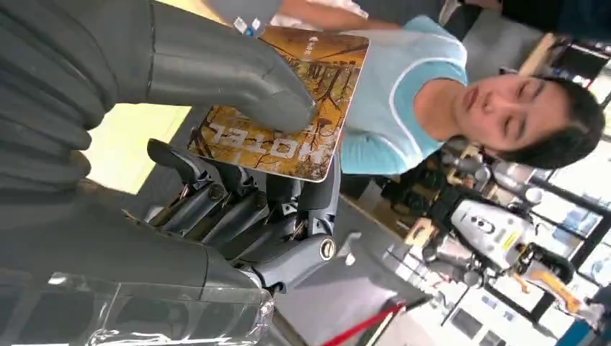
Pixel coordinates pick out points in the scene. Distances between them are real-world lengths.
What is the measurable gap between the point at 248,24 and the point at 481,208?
1.640 meters

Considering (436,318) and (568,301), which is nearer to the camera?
(568,301)

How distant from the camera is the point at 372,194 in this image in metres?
2.925

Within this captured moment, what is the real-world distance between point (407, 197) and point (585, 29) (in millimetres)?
1293

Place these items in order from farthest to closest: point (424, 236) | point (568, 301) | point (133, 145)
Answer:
1. point (424, 236)
2. point (568, 301)
3. point (133, 145)

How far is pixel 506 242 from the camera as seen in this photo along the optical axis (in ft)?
5.325

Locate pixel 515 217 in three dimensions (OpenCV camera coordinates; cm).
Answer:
(110.5, 22.2, 163.0)

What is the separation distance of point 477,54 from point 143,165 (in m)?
3.110

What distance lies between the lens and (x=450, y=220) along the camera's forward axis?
5.858 ft

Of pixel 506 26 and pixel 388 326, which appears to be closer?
pixel 506 26

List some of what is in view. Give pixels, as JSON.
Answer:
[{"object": "card", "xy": [337, 81]}]

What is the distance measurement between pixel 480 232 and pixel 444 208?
23.3 cm

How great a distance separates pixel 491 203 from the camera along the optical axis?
5.646 feet

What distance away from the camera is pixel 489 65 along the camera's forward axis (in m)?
2.717

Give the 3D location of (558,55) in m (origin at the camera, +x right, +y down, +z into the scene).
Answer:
(1.979, -0.936, 2.416)

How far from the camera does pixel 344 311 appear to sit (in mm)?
4889

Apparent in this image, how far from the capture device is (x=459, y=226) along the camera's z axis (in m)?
1.747

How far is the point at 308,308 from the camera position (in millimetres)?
3701
